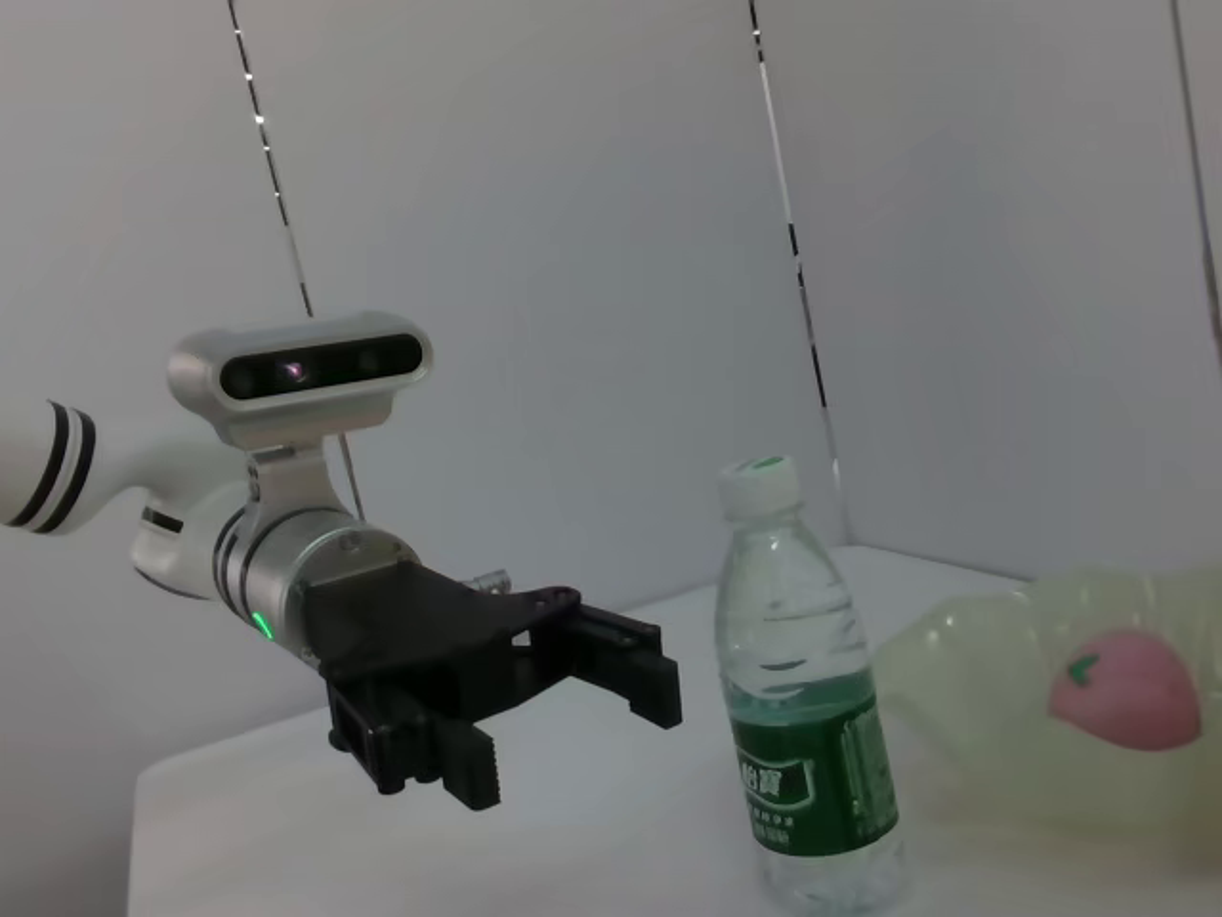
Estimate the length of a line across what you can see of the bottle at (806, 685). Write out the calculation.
Real size ≈ 5.7 cm
Endpoints: (725, 700), (871, 673)
Size in pixels = √((871 − 725)² + (700 − 673)²) = 148 px
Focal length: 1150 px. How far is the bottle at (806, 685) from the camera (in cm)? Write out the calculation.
Depth = focal length × real size / size in pixels = 1150 × 5.7 / 148 = 44.3 cm
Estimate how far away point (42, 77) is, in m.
0.757
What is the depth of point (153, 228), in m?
0.787
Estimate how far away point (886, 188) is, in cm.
82.6
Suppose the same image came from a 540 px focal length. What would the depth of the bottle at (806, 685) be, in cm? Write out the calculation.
Depth = focal length × real size / size in pixels = 540 × 5.7 / 148 = 20.8 cm
